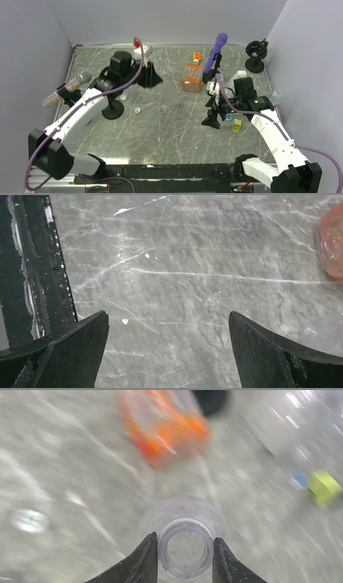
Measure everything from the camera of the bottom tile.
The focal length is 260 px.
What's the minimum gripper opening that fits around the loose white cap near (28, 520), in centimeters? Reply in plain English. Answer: The estimated width of the loose white cap near (28, 520) is 2.9 cm.
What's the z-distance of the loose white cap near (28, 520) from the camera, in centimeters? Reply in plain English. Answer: From the viewpoint of this photo, the loose white cap near (28, 520) is 34.7 cm away.
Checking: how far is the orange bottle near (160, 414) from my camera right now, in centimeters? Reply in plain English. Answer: The z-distance from the camera to the orange bottle near (160, 414) is 37.3 cm.
